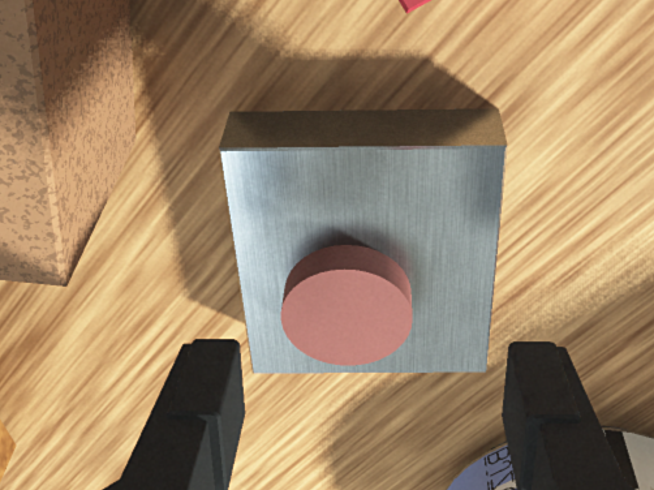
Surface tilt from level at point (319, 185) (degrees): 0°
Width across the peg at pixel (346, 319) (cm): 3 centimetres
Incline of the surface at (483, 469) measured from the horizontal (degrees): 90°
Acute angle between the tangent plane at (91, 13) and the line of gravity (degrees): 0°
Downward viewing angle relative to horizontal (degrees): 51°
